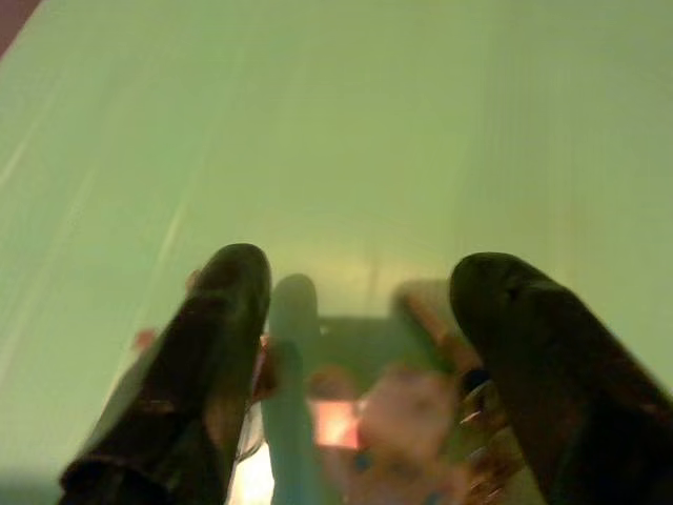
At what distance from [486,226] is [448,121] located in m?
0.042

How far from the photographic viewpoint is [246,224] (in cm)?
13.8

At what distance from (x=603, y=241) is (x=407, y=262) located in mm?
57

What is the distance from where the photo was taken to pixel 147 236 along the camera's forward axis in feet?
0.461

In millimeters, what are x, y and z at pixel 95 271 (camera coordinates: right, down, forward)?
(-78, 7, 137)

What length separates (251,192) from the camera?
5.65 inches

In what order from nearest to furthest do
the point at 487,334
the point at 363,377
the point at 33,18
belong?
1. the point at 487,334
2. the point at 363,377
3. the point at 33,18

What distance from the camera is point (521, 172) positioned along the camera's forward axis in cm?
13.5

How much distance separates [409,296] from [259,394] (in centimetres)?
5.0

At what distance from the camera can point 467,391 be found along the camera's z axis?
0.104 meters

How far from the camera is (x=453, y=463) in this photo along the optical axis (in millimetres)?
97

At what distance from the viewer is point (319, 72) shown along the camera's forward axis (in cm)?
16.3

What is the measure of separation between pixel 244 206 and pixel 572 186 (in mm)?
105

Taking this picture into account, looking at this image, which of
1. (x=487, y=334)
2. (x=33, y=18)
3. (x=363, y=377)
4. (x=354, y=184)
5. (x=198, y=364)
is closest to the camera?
(x=198, y=364)

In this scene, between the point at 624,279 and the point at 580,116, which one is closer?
the point at 624,279

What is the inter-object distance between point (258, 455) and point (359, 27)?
0.521 ft

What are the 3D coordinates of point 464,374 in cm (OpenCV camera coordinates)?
(3.3, 3.1, 10.6)

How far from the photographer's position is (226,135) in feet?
0.509

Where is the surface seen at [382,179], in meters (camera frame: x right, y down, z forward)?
(0.016, -0.023, 0.140)

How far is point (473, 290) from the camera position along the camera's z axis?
0.098 metres

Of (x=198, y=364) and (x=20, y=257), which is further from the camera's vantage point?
(x=20, y=257)

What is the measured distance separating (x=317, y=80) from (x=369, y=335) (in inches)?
3.93
